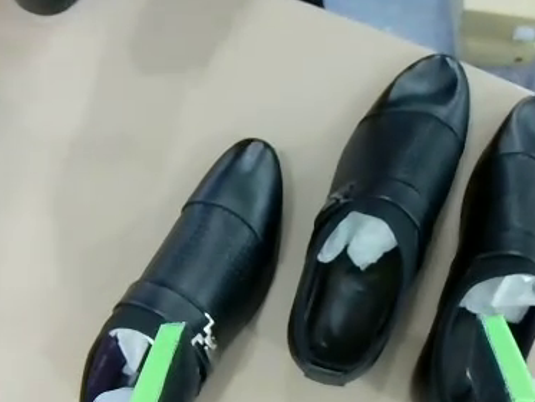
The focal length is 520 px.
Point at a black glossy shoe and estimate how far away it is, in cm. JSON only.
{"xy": [205, 280], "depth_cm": 35.6}
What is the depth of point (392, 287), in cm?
34.2
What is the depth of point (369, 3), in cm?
144.6
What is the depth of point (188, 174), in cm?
43.8
